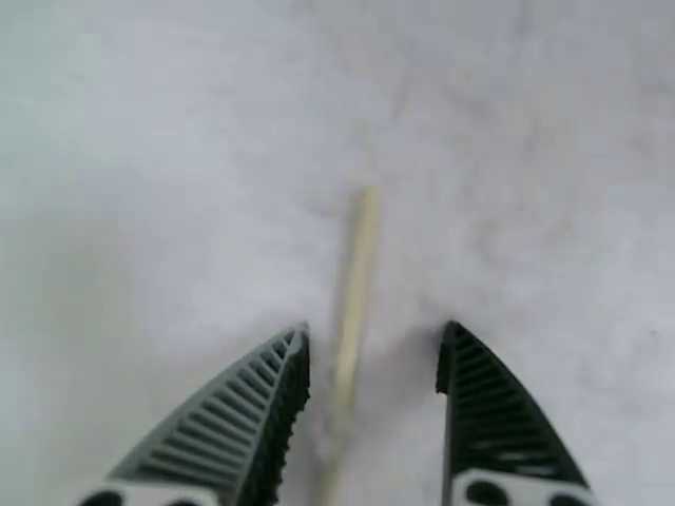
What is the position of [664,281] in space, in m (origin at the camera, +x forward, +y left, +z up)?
(0.119, -0.082, -0.007)

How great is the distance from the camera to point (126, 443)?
14.6cm

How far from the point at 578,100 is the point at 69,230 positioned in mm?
126

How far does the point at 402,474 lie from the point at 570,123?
0.11m

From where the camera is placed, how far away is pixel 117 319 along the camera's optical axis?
13.1cm

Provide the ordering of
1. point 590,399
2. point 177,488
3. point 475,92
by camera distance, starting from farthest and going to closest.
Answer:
point 590,399, point 475,92, point 177,488

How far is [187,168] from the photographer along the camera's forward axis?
4.54 inches

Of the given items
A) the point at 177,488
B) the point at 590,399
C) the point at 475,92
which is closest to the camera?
the point at 177,488

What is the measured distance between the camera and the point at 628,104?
0.344ft

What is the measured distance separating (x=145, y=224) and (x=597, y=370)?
0.13 metres

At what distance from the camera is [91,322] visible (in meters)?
0.13

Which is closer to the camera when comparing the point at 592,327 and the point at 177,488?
the point at 177,488

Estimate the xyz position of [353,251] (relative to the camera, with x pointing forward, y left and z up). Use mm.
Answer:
(120, -4, 1)

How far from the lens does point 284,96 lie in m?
0.11

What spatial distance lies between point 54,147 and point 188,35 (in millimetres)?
43

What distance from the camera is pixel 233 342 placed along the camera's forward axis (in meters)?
0.13

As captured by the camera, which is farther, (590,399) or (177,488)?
(590,399)

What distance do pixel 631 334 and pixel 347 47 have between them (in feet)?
0.33

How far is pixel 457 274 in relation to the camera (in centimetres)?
12.2

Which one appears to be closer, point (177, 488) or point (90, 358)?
point (177, 488)

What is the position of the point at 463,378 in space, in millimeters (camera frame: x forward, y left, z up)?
(104, -28, -27)

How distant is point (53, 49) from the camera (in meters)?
0.11

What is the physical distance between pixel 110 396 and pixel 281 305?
0.197 ft
